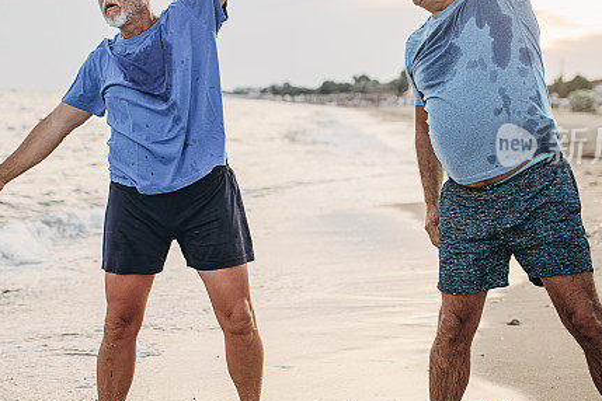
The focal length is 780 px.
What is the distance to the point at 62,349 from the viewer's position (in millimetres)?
5021

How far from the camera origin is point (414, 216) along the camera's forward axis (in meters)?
10.8

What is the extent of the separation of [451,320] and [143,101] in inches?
60.6

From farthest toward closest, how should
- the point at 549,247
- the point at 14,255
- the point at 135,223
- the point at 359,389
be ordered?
the point at 14,255
the point at 359,389
the point at 135,223
the point at 549,247

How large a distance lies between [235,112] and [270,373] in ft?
238

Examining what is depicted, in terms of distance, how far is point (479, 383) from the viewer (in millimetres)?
4222

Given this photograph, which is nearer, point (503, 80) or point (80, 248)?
point (503, 80)

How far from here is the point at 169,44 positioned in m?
3.30

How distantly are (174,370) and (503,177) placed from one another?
246 cm

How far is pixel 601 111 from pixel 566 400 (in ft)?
208

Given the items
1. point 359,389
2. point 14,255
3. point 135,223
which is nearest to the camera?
point 135,223

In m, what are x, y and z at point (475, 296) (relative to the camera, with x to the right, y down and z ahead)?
(0.66, 0.36, 3.06)

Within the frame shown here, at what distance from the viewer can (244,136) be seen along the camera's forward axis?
36.1 metres

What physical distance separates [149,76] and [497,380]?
2.44 meters

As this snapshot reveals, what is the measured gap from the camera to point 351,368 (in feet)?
14.8

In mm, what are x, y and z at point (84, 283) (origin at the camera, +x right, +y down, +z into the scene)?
(-2028, 780, 7262)

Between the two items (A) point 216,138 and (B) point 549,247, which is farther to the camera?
(A) point 216,138

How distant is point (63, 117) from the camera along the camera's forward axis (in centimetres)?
356

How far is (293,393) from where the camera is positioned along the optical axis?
13.6 ft

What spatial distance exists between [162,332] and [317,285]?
5.98 feet

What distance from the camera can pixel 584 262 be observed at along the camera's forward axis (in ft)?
9.26

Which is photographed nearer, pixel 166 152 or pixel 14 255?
pixel 166 152

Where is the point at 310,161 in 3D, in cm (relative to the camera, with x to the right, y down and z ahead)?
(26, -110, 2207)
